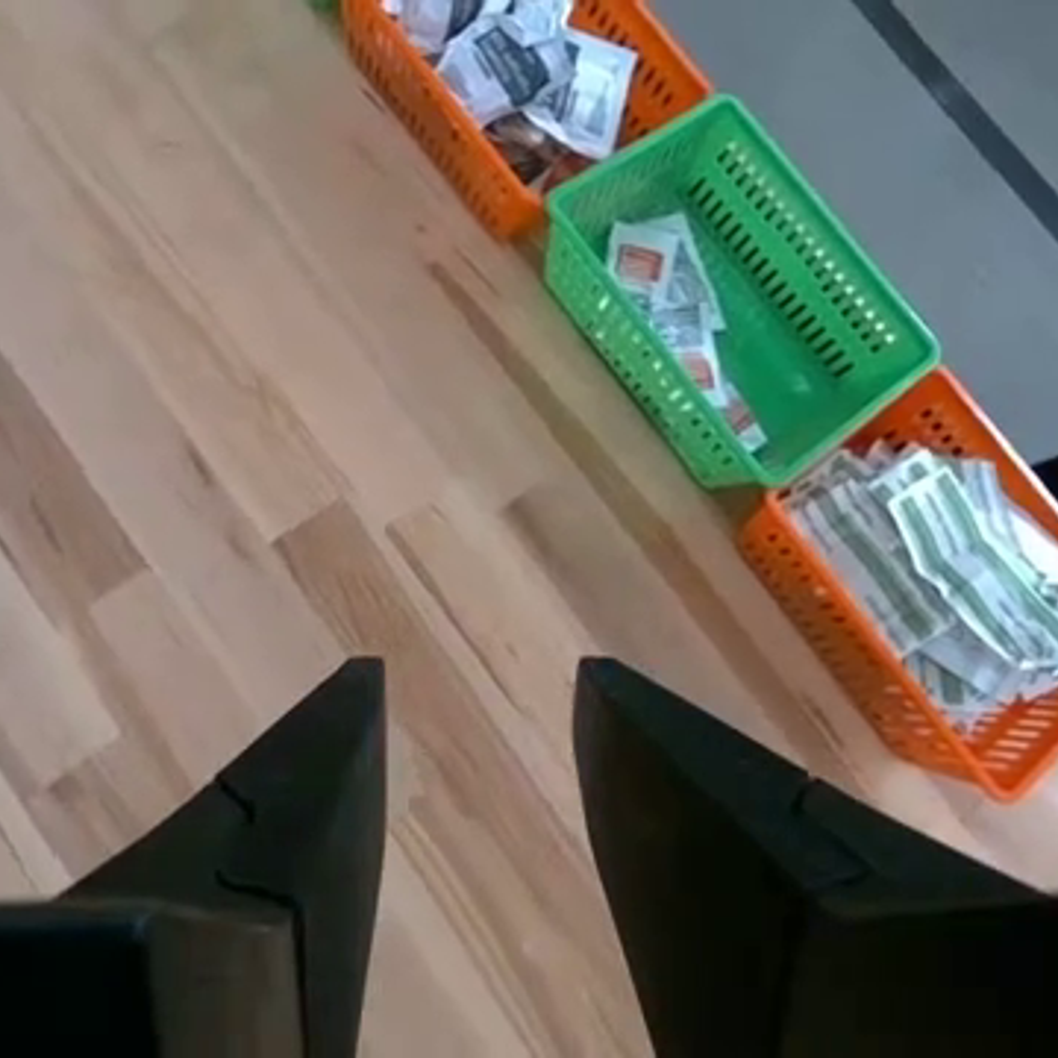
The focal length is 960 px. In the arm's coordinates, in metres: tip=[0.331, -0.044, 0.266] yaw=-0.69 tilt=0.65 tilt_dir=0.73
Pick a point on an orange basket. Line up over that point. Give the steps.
Orange basket: at (1003, 759)
Going straight down, the gripper lands at: (347, 772)
Offset right in the picture: about 0.260 m
Offset up in the picture: about 0.005 m
Picture right, in the arm's axes = (cos(yaw), sin(yaw)) = (cos(-0.69), sin(-0.69)) = (0.771, -0.637)
Picture up, in the arm's axes = (-sin(yaw), cos(yaw)) = (0.637, 0.771)
Move = offset right * picture right + offset up * picture up = 0.260 * (0.771, -0.637) + 0.005 * (0.637, 0.771) = (0.204, -0.162) m
New position = tip + move = (0.331, -0.044) + (0.204, -0.162) = (0.535, -0.206) m
Distance to move = sqrt(0.204^2 + (-0.162)^2) = 0.260 m
Lined up before the move (within 0.02 m)? 0.260 >= 0.02, so no
